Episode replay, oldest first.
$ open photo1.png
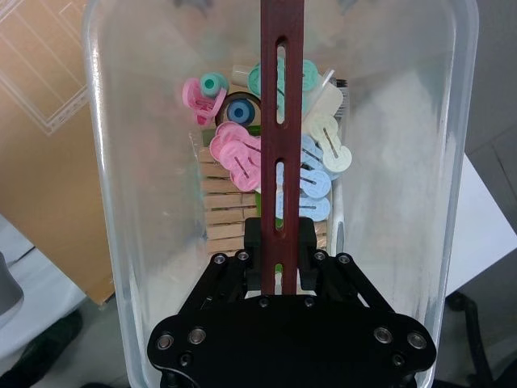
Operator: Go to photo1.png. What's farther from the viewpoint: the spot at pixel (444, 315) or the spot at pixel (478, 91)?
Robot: spot at pixel (444, 315)
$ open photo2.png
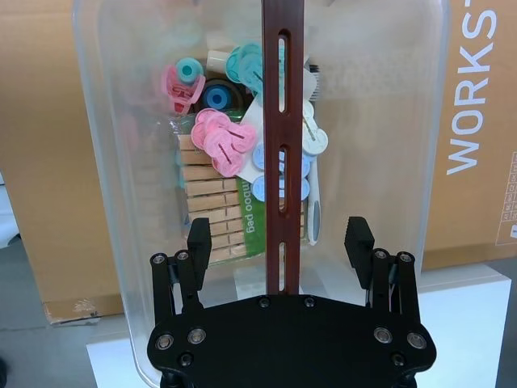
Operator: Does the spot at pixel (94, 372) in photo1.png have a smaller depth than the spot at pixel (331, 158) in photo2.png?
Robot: nope
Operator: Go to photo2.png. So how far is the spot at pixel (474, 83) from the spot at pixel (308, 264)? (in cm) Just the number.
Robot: 27.0
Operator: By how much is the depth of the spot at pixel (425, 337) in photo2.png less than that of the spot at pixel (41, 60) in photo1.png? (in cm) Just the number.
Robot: 29.1
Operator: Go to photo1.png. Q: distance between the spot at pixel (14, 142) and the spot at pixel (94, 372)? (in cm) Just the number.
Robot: 98.6
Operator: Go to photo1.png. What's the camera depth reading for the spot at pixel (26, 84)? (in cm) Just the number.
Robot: 40.6
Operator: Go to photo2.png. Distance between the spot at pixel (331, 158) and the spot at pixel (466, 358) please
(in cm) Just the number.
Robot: 32.7
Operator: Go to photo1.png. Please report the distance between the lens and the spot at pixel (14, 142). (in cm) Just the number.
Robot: 42.2
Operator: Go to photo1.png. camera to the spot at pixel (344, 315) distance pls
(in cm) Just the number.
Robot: 11.5
